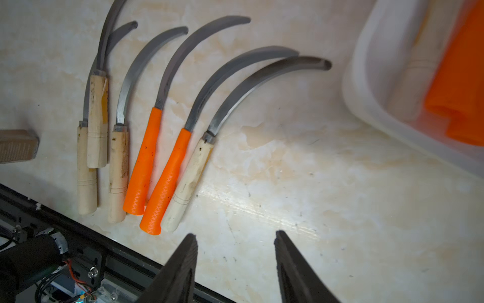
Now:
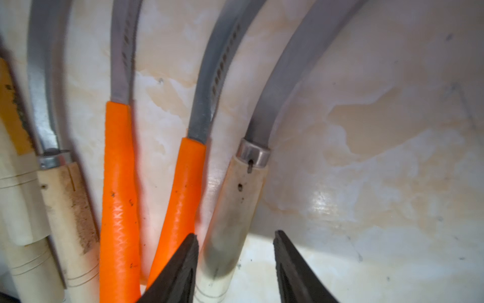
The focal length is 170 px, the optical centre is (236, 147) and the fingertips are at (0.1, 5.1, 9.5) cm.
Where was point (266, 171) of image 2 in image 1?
[212, 146]
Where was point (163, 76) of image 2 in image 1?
[179, 101]
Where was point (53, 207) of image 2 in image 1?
[115, 150]
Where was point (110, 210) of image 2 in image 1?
[142, 156]
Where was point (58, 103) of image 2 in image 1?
[128, 103]
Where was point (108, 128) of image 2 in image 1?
[150, 118]
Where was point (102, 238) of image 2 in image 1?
[135, 169]
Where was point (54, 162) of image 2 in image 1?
[120, 129]
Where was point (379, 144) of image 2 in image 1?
[257, 143]
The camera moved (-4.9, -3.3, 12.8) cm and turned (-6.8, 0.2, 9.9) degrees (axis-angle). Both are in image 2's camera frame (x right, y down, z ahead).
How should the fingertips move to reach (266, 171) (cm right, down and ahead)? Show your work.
Match in image 1: (212, 146)
Lens distortion: small
Without the rotation = (212, 146) rotated by (6.8, -0.2, -9.9) degrees = (210, 130)
Parallax in x = 210 - 266 = -56 px
Pixels from centre = 210 - 236 = -26 px
Depth = (focal length · move right - pixels from centre · move ahead) / parallax = (170 · (-4.9) - (-26) · 12.8) / (-56) = (-833 - (-332.8)) / (-56) = -500.2 / (-56) = 8.9 cm
Right of the camera = (x - centre x) · depth / focal length = (266 - 236) · 8.9 / 170 = 1.6 cm
Down from the camera = (y - centre y) · depth / focal length = (171 - 147) · 8.9 / 170 = 1.3 cm
From the fingertips = (right, down, depth) - fingertips = (1.6, 1.3, 8.9) - (0.1, 5.1, 9.5) = (1.5, -3.8, -0.6) cm
Would closing now pinch that exact spot? no
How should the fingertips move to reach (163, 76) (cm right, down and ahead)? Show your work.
Match in image 1: (179, 101)
Lens distortion: small, but non-square pixels can throw off triangulation
Depth ≈ 10.1 cm
Right of the camera ≈ -4.3 cm
Down from the camera ≈ -3.9 cm
From the fingertips = (right, down, depth) - fingertips = (-4.3, -3.9, 10.1) - (0.1, 5.1, 9.5) = (-4.4, -9.0, 0.6) cm
Would closing now pinch that exact spot? no
